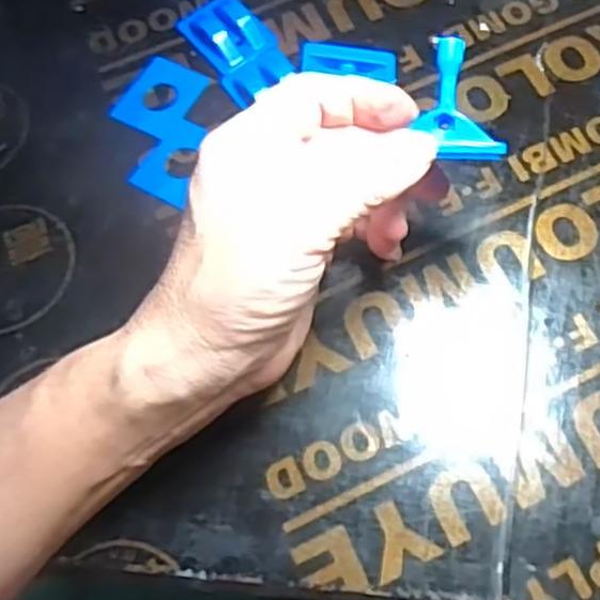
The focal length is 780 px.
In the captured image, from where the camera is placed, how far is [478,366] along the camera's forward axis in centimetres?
32.4

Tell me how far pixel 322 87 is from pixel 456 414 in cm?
14.1

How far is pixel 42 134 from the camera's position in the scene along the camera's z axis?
395 mm

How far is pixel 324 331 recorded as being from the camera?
1.103 feet

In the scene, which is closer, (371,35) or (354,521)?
(354,521)

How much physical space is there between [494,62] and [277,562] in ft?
0.83

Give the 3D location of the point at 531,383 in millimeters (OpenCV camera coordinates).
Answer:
(95, 35, 317)

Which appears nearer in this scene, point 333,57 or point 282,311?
point 282,311

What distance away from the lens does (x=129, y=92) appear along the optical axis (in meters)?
0.40

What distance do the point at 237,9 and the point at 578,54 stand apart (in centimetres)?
17.7

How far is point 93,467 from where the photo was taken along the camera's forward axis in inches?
10.83

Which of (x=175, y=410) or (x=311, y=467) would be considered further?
(x=311, y=467)

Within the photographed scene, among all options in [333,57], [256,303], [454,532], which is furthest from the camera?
[333,57]

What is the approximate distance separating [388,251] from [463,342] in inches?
2.06

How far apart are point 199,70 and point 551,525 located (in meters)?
0.27

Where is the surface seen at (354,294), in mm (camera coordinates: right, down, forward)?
(24, -2, 343)

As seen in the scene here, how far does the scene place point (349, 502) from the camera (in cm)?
31.1

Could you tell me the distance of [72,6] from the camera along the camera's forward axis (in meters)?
0.42

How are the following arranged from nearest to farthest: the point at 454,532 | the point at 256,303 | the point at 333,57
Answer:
the point at 256,303 < the point at 454,532 < the point at 333,57

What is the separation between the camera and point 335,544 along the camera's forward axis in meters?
0.30

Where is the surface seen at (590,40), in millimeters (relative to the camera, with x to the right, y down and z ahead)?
(148, -132, 378)

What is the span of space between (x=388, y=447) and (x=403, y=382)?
0.03 metres

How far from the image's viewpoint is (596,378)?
31.5 centimetres
